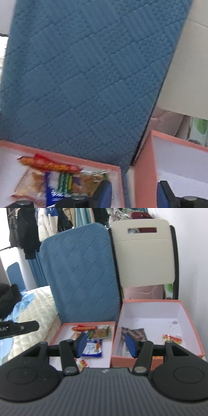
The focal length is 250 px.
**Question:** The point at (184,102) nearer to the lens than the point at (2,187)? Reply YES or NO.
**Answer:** NO

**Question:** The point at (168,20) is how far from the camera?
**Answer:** Roughly 51.0 centimetres.

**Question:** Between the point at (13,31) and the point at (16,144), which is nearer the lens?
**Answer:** The point at (13,31) is closer to the camera.

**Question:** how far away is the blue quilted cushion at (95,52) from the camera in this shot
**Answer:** Estimated at 53.6 centimetres.

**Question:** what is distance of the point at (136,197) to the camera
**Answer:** Estimated at 56.7 centimetres.

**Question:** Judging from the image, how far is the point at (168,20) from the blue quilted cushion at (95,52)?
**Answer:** Close to 17.3 centimetres.

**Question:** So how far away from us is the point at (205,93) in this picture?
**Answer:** 64.0 centimetres from the camera.

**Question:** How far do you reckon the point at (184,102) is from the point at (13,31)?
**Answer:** Somewhere around 46.4 centimetres.

